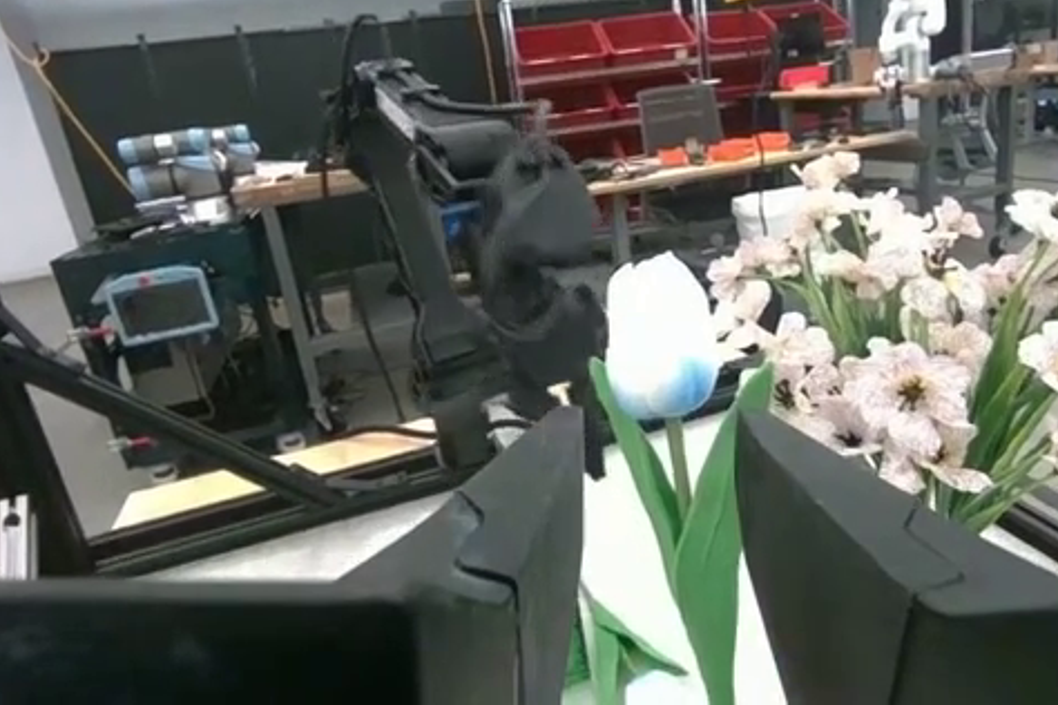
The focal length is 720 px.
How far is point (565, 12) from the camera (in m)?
4.480
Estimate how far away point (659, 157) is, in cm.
351.4
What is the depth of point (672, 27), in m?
4.349
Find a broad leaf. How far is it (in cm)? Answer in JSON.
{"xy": [708, 552], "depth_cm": 19.3}
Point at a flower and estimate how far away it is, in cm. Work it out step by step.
Location: (664, 362)
Edge pixels: (654, 260), (666, 416)
Size in pixels = sqrt((666 - 654)**2 + (416 - 260)**2) = 156 px
Physical size ~ 4.5 cm
Depth = focal length * physical size / size in pixels = 720 * 4.5 / 156 = 20.8 cm
